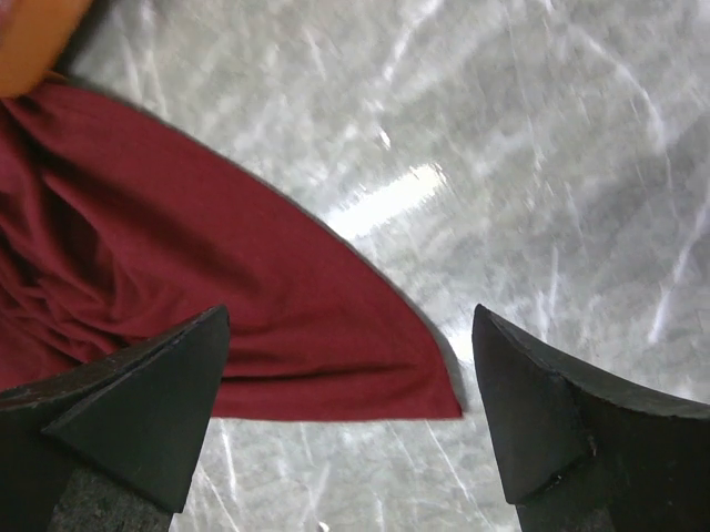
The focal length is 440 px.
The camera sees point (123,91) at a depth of 30.2 cm.
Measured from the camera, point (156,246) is 29.3 cm away.
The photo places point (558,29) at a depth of 18.2 cm.
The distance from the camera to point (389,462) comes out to 26.6 cm.
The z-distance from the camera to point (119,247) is 29.7 cm.
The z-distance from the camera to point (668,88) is 17.0 cm.
